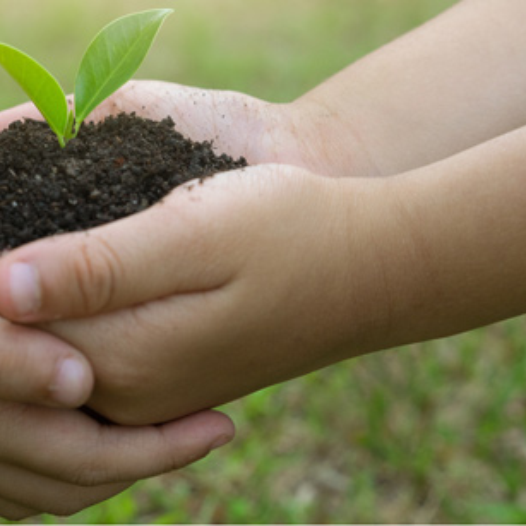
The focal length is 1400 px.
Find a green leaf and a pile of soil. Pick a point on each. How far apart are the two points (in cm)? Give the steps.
Green leaf: pixel (115, 57), depth ≈ 38.2 cm
Pile of soil: pixel (67, 175), depth ≈ 36.4 cm
Difference in the image plane ≈ 3.6 cm
Depth difference = 38.2 − 36.4 = 1.8 cm
Distance = √(difference in the image plane² + depth difference²) = √(3.6² + 1.8²) = 4.0 cm
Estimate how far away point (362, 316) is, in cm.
36.2
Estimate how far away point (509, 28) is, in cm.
42.0
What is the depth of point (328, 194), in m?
0.356
